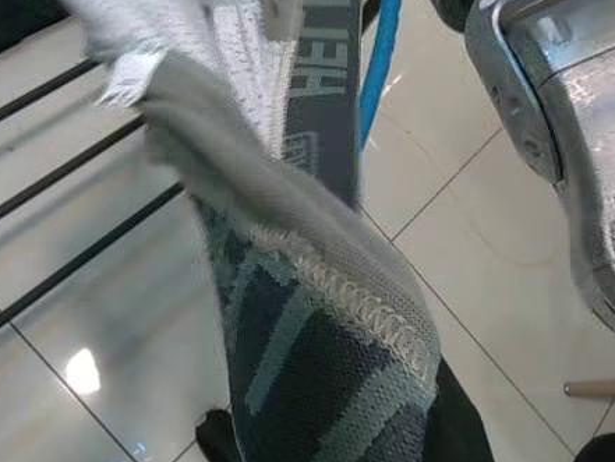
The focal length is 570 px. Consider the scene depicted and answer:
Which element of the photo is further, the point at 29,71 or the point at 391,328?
the point at 29,71

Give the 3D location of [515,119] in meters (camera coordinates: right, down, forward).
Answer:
(0.065, -0.035, 0.175)

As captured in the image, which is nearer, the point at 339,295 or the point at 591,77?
the point at 339,295

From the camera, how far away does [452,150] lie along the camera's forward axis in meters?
1.167

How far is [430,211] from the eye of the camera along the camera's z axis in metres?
1.099

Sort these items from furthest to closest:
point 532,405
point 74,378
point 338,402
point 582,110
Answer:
point 532,405
point 74,378
point 582,110
point 338,402

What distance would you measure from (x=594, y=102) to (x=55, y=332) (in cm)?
79.0

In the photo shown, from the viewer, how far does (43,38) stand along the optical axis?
0.870 meters

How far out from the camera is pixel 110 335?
0.821 meters

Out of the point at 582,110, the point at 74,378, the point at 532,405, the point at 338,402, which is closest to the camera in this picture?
the point at 338,402

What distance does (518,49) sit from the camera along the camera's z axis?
0.163 m

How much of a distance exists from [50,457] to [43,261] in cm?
26.2

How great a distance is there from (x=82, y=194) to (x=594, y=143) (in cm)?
80.7

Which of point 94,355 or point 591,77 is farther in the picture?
point 94,355

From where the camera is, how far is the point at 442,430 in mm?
63

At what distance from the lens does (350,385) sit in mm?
61

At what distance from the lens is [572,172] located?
158 mm

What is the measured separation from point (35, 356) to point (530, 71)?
78.0 centimetres

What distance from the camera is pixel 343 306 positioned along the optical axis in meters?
0.063

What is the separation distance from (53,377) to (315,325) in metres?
0.815

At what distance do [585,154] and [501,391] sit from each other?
966mm

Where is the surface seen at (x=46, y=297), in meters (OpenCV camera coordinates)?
(-0.368, 0.094, 0.793)

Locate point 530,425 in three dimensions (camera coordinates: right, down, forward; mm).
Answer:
(402, 350, 1025)
